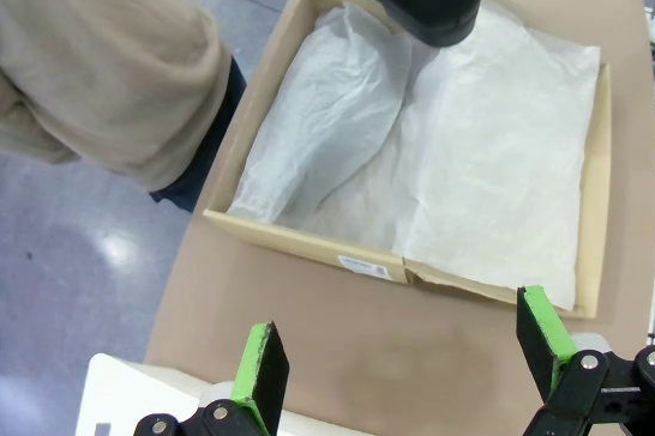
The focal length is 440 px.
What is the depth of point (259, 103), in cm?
49.3
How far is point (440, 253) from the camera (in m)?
0.387
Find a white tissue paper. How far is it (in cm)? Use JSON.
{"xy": [335, 108], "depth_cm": 47.7}
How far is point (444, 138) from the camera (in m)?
0.416
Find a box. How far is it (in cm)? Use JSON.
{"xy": [311, 0], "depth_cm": 55.7}
